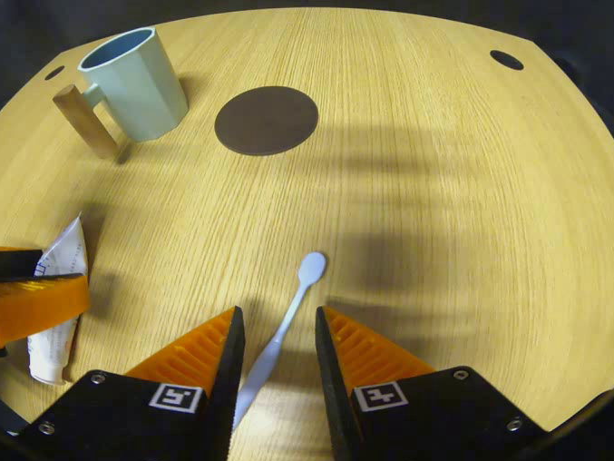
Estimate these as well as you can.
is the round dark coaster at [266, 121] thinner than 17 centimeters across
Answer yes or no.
Yes.
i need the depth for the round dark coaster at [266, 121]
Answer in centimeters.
26 centimeters.
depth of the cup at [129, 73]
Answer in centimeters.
20 centimeters.
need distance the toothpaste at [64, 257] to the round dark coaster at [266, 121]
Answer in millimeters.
218 millimeters.
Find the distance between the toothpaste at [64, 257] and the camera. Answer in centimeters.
17 centimeters.
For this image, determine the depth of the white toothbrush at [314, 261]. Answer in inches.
7 inches.
